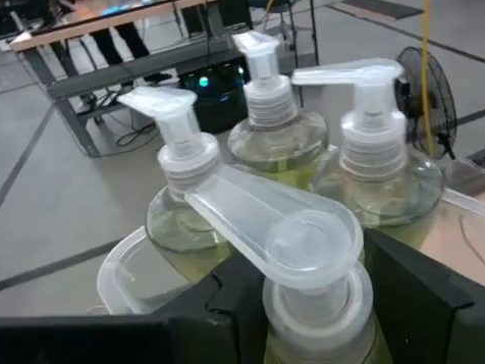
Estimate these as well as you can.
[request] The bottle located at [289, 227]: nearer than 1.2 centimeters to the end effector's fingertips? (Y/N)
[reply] N.
